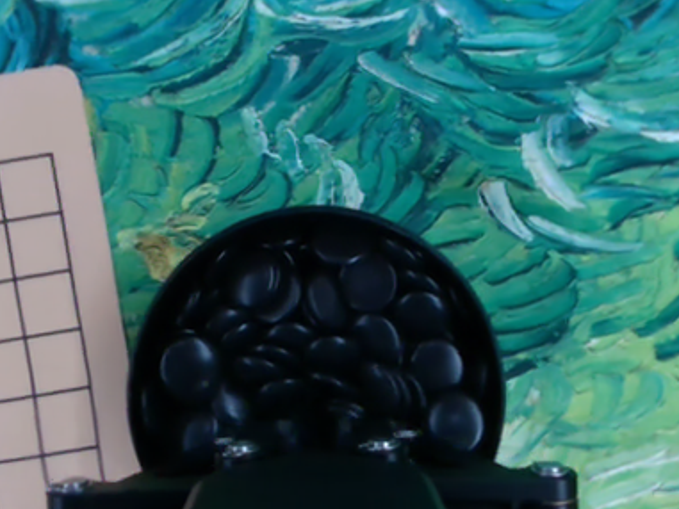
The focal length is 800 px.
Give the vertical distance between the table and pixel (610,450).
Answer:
0 mm.
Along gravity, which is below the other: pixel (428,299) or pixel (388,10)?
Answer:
Pixel (388,10).
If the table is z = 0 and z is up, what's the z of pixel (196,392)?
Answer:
38 mm.
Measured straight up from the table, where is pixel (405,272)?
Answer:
36 mm.
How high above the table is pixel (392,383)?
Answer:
38 mm.
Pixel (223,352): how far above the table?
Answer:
36 mm.
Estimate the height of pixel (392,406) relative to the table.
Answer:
37 mm.
